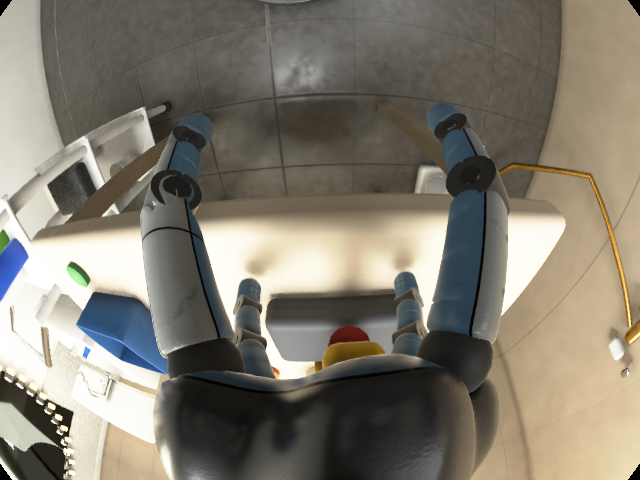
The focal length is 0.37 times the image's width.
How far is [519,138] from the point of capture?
2.615ft

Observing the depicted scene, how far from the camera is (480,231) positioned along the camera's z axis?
0.048 m

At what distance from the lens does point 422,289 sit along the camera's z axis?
213 millimetres

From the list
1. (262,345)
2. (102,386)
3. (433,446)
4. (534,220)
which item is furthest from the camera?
(102,386)

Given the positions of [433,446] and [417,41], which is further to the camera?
[417,41]

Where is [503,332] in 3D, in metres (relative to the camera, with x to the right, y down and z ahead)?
(1.263, 0.637, 1.186)

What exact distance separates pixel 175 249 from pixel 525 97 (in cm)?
134.7

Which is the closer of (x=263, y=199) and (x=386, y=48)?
(x=263, y=199)

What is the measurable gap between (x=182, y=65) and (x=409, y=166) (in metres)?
1.051

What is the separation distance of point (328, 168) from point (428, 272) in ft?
2.768

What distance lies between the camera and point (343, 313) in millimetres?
195

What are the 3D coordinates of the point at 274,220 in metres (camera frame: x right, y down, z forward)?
(-0.033, -0.014, 0.168)

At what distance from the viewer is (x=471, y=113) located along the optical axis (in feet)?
2.500

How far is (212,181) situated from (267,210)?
97.1 centimetres

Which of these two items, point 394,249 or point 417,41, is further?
point 417,41

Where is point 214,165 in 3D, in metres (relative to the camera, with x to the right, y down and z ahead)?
(-0.470, -0.332, 0.940)

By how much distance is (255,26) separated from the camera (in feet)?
1.862

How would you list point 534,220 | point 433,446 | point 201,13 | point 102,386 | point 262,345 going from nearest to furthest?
point 433,446, point 262,345, point 534,220, point 201,13, point 102,386

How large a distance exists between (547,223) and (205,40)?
106.6cm

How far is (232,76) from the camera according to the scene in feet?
2.271

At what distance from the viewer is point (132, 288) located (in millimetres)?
220

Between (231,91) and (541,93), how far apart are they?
143.2 cm

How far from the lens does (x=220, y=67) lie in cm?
66.2
